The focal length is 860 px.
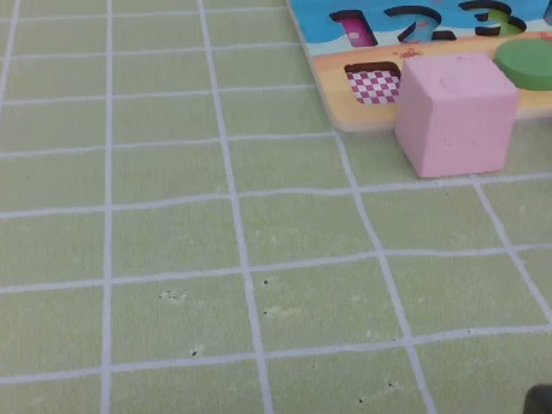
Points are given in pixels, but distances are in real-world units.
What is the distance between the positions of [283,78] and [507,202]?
129 mm

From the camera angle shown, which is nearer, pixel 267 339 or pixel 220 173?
pixel 267 339

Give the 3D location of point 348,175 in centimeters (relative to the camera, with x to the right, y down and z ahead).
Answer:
(3.0, -1.3, 35.4)

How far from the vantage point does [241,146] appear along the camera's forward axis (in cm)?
36.9

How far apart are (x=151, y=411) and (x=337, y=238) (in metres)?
0.102

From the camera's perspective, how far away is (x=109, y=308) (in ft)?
0.960

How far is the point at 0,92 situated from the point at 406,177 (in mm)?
191

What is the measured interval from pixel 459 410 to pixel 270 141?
0.154 metres

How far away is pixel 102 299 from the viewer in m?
0.296

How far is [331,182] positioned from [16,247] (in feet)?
0.411

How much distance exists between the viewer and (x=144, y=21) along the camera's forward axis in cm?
45.7

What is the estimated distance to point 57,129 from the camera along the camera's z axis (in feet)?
1.235

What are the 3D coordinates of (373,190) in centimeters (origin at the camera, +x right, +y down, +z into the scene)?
(3.9, -0.7, 34.6)

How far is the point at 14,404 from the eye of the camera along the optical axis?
0.260 metres

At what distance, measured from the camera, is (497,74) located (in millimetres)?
345

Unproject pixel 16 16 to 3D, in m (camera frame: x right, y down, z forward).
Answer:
(-0.137, -0.101, 0.458)

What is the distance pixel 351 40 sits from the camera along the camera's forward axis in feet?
1.428

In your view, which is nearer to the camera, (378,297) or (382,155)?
(378,297)

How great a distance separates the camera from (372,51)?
417 mm

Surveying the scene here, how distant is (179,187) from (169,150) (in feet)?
0.087
